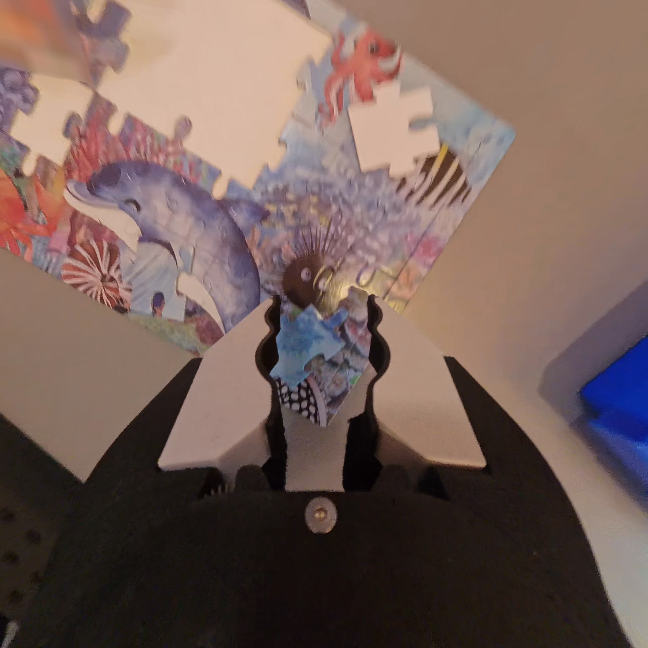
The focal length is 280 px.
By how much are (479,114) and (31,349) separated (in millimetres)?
312

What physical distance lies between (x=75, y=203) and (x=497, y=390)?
0.950 feet

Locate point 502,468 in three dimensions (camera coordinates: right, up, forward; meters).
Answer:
(0.040, -0.032, 0.061)

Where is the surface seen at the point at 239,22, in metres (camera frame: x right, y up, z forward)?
(-0.047, 0.167, 0.153)

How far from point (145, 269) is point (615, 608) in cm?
41.4

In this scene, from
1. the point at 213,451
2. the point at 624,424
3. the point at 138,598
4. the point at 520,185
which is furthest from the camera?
the point at 520,185

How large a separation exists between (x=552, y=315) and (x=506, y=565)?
181 millimetres

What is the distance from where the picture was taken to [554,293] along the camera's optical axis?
173 millimetres

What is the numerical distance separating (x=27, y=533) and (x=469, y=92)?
381mm

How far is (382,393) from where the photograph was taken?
0.079 meters

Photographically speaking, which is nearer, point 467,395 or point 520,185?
point 467,395

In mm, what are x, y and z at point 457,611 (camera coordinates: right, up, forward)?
(19, -41, 39)

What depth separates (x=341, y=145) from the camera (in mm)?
162

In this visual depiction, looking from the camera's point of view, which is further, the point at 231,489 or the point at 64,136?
the point at 64,136

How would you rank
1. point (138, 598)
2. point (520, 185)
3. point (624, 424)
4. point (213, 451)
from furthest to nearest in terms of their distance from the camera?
point (520, 185) → point (624, 424) → point (213, 451) → point (138, 598)

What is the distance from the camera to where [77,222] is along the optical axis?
0.551ft

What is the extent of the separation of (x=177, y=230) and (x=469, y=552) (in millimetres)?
193

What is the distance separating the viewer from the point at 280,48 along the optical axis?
0.155 meters

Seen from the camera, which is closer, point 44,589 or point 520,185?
point 44,589

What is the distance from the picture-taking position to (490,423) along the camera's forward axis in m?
0.070

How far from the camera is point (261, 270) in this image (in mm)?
171

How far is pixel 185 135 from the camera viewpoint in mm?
161

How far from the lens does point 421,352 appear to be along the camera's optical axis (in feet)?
0.309
